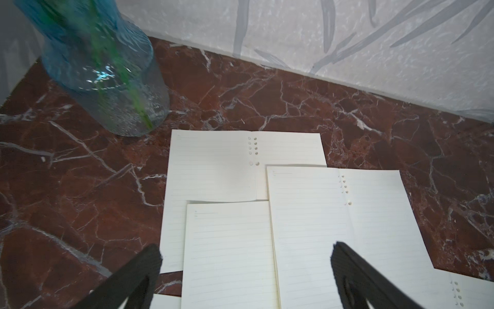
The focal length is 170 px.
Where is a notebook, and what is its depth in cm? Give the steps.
Location: (229, 279)
Edge pixels: (184, 255), (273, 255)
Size in pixels = 273 − 184 = 89 px
Physical size ≈ 13.5 cm
Depth = focal length × physical size ÷ size in pixels = 170 × 13.5 ÷ 89 = 25.8 cm
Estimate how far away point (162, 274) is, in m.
0.241
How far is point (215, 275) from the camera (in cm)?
24.8
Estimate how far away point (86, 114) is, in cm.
29.9
